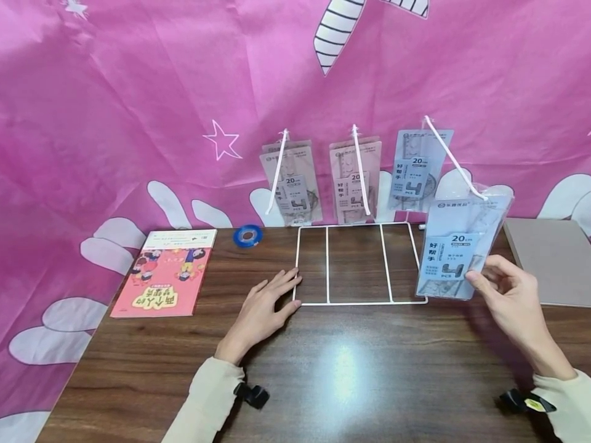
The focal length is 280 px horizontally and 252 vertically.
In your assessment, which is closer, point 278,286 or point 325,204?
point 278,286

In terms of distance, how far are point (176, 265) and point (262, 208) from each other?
9.33 inches

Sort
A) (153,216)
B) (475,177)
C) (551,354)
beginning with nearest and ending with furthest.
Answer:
(551,354), (475,177), (153,216)

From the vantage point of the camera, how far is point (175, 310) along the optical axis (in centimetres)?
58.2

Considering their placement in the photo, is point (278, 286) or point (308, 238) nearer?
point (278, 286)

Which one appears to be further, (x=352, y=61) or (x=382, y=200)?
(x=382, y=200)

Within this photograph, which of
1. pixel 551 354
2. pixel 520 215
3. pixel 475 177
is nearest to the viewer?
pixel 551 354

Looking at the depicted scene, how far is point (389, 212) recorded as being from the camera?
2.030 feet

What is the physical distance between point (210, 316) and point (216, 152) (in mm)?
347

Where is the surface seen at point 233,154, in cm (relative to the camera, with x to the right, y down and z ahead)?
(-10.5, -12.6, 49.4)

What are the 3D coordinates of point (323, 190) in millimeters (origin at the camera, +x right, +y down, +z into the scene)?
(59, -72, 588)

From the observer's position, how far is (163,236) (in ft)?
2.35

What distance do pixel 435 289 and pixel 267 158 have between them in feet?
1.15

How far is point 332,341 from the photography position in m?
0.50

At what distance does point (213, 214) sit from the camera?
0.67m

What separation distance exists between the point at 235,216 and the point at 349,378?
43.4 centimetres

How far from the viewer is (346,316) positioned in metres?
0.52

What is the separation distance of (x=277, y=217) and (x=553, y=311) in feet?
1.88

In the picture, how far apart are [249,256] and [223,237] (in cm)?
9.4

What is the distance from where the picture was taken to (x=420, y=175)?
50.2 cm

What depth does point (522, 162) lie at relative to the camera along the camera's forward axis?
468 mm

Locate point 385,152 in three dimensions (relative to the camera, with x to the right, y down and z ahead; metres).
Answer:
(0.163, -0.139, 0.502)

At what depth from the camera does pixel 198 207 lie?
2.128 ft
